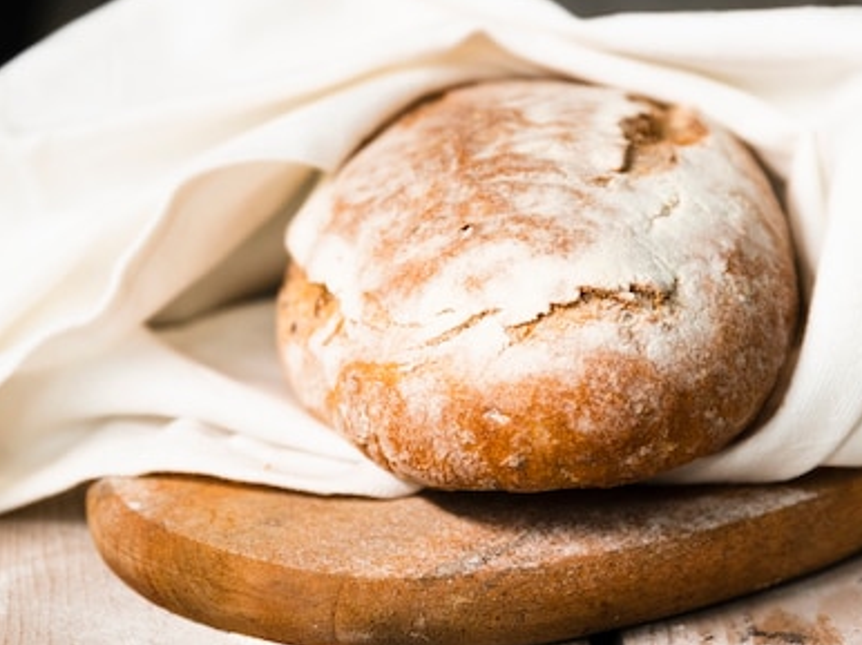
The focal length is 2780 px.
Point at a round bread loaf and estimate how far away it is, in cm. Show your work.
Position in the image: (541, 291)
Endpoints: (278, 309), (796, 273)
Apparent size = sqrt((796 - 278)^2 + (309 - 273)^2) = 519 px
Actual size ≈ 18.0 cm
Distance = focal length * actual size / apparent size = 2780 * 18.0 / 519 = 96.4 cm
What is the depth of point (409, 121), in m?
1.070
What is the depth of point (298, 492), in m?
1.003
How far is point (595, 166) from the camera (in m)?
0.994
